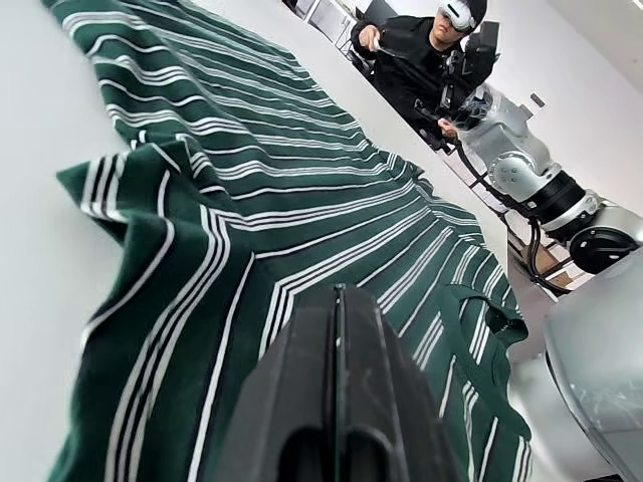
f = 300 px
<question>What depth would a depth sensor at the camera report for the spot at pixel [368, 378] (inches)?</question>
<answer>2.4in</answer>
<question>How far does the camera sit from the spot at pixel [204, 251] (inches)?</question>
<answer>5.1in</answer>
<question>How much distance lies between the spot at pixel [223, 28] and the spot at pixel [17, 418], point to point (inches)?</question>
<answer>16.5in</answer>
<question>The spot at pixel [368, 378] from the spot at pixel [204, 251], distance (inches)?</question>
<answer>3.8in</answer>
<question>What distance is the spot at pixel [275, 76] from the camera at (inches)?</question>
<answer>14.6in</answer>
<question>By what amount is the spot at pixel [223, 28] deeper than the spot at pixel [17, 418] (inches)?</question>
<answer>10.8in</answer>
<question>Is the spot at pixel [97, 376] less than 9in out from the lens? Return a boolean.</question>
<answer>true</answer>
